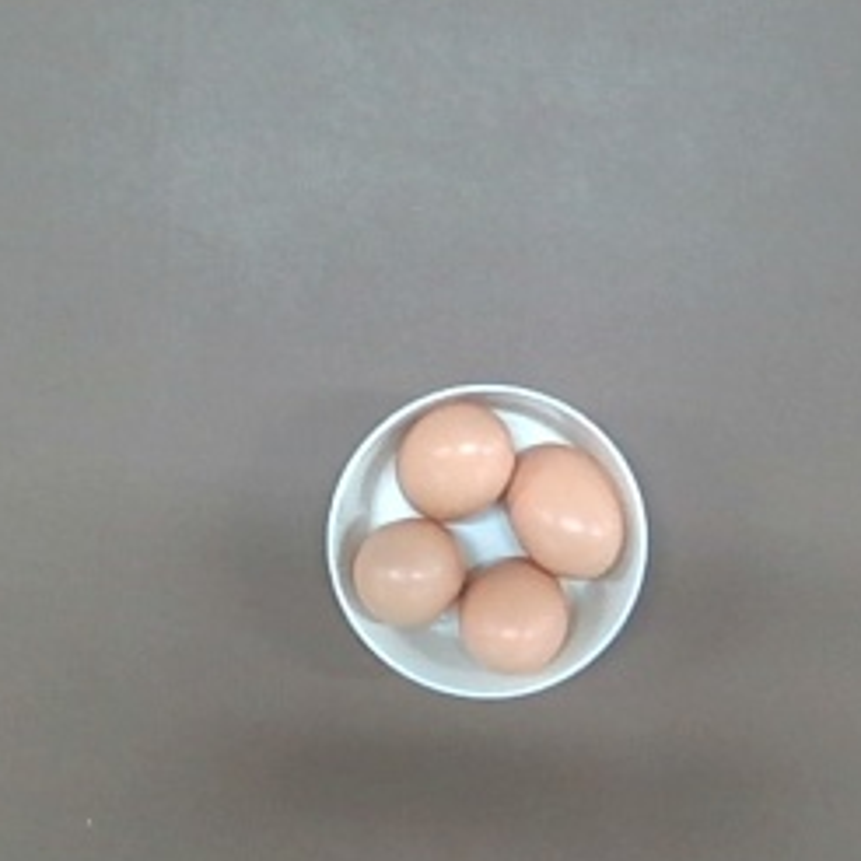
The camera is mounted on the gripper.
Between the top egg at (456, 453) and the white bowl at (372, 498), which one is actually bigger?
white bowl
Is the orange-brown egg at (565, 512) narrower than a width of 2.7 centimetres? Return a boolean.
False
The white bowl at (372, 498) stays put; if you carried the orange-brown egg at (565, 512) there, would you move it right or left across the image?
left
